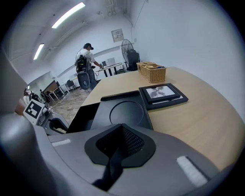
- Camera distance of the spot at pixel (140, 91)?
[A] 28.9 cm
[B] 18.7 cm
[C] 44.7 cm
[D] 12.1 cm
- [A]
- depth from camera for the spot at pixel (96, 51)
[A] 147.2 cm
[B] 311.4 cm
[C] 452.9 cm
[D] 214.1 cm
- [D]
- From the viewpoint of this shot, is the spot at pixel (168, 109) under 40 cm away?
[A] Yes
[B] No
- [A]
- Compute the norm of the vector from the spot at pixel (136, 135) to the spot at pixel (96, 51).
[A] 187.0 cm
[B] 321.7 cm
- [B]
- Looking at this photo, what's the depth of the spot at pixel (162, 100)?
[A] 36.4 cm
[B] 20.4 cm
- [B]
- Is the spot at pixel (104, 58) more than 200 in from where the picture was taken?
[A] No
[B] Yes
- [A]
